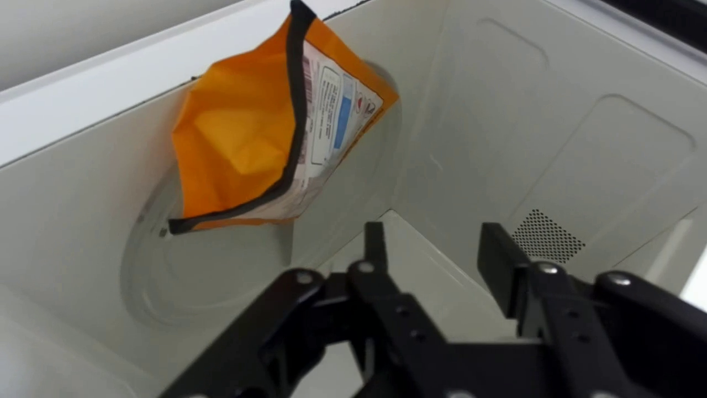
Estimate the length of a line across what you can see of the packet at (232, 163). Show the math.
Actual size: about 15.2 cm
Edge pixels: (170, 232), (344, 44)
Size in pixels = sqrt((344 - 170)^2 + (232 - 44)^2) = 256 px
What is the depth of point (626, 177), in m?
0.294
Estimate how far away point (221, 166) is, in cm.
21.6
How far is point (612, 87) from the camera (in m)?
0.275
